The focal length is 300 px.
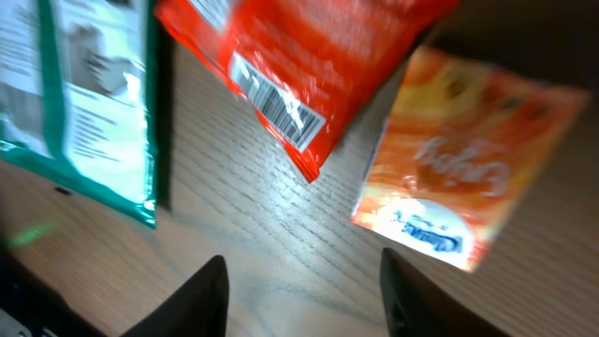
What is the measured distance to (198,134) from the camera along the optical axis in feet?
0.572

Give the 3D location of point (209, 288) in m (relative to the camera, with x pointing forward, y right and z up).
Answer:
(0.076, -0.022, -0.031)

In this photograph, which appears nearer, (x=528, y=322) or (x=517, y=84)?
(x=517, y=84)

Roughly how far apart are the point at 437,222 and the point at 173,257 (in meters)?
0.178

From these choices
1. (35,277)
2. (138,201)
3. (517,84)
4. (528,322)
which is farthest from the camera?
(35,277)

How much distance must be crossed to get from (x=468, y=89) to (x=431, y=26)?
33 mm

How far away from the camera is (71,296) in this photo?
0.281 m

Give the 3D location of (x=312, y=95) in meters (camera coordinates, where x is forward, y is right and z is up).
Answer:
(0.116, 0.006, 0.027)

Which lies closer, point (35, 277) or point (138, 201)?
point (138, 201)

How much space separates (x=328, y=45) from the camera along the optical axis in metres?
0.110

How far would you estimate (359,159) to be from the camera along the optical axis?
0.149 metres

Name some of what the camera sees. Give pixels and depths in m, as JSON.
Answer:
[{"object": "red pouch", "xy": [299, 56], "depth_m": 0.112}]

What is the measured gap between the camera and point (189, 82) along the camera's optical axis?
16.5 centimetres

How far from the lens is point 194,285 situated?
2.87 inches

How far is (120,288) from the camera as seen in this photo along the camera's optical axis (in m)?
0.251

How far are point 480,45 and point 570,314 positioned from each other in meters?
0.132

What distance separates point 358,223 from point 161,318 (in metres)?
0.095

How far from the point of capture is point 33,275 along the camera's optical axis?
0.290 metres
